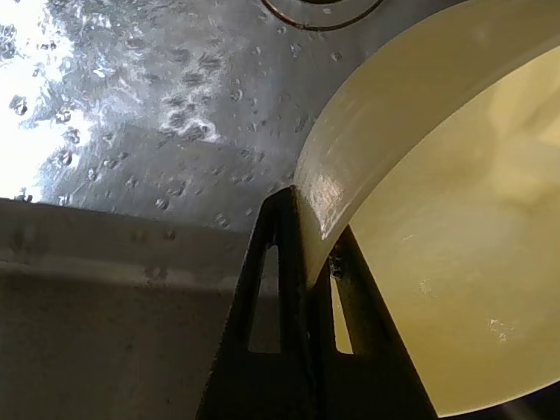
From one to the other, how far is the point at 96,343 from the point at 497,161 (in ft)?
0.85

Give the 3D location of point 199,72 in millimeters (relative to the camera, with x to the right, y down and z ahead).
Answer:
(-53, -90, 320)

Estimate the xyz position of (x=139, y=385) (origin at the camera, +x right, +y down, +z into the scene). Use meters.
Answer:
(-0.088, 0.110, 0.293)

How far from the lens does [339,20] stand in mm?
340

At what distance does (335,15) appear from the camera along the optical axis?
33.7 cm

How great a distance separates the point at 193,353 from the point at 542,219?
0.789ft

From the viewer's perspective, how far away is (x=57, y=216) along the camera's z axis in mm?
326

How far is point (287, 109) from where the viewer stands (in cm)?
35.7

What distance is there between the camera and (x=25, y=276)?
0.32m

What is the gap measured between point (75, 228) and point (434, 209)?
25.7 cm

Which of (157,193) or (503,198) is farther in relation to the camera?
(157,193)

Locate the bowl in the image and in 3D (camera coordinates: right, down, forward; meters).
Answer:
[515, 237], at (0.081, 0.010, 0.171)

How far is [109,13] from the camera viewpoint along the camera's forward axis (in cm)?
28.2

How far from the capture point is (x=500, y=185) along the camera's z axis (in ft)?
0.56

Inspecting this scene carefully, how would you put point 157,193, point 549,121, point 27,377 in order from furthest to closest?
point 157,193 > point 27,377 > point 549,121

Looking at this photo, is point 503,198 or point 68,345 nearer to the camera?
point 503,198

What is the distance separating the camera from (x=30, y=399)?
0.26m

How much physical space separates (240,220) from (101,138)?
0.13 meters
